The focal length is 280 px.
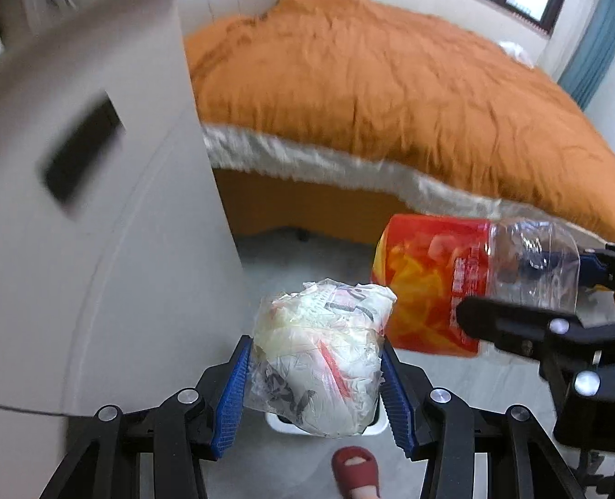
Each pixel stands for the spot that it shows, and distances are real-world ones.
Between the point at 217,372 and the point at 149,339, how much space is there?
215 mm

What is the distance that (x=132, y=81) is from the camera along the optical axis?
0.513ft

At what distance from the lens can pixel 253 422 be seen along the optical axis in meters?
0.621

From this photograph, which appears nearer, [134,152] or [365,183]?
[134,152]

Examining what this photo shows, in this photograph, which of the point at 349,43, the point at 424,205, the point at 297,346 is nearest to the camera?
the point at 297,346

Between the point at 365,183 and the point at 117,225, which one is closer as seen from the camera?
the point at 117,225

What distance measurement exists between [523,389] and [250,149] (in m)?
1.078

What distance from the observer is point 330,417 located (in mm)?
77

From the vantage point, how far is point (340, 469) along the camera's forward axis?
1.780 feet

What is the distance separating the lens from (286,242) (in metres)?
0.906

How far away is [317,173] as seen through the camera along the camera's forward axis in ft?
1.738

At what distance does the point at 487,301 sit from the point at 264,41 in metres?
0.817

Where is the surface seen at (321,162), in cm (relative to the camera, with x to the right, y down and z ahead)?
(2.6, -16.4, 51.1)

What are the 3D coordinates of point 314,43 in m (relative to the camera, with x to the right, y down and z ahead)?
(0.016, -0.560, 0.615)

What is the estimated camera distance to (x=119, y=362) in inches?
7.46

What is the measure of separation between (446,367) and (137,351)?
2.617 ft

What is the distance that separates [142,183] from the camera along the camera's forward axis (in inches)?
8.28

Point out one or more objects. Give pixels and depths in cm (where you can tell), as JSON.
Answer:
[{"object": "white cabinet", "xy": [81, 244], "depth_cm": 14.4}, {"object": "small white bin", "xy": [372, 427]}, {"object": "bottle", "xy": [471, 285], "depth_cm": 10.9}, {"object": "orange blanket", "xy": [402, 98], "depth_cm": 49.4}]
